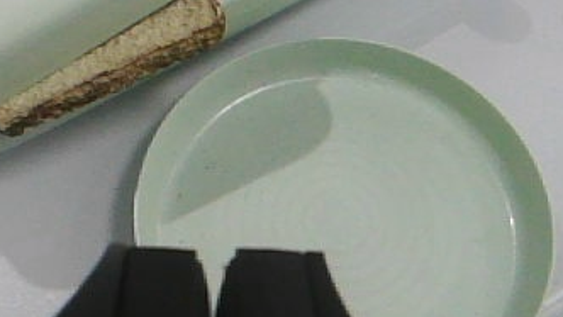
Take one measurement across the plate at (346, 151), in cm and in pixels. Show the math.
True span ≈ 18.2 cm
Opposite edges: (184, 97), (540, 304)
Span in pixels = √((540 - 184)² + (304 - 97)²) = 412 px
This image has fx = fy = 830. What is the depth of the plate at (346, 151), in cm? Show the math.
Distance = focal length × true span / span in pixels = 830 × 18.2 / 412 = 36.7 cm
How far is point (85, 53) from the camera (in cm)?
34.9
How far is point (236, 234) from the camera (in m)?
0.381
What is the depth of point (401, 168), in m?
0.396
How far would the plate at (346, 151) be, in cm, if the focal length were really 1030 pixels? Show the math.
Distance = focal length × true span / span in pixels = 1030 × 18.2 / 412 = 45.5 cm
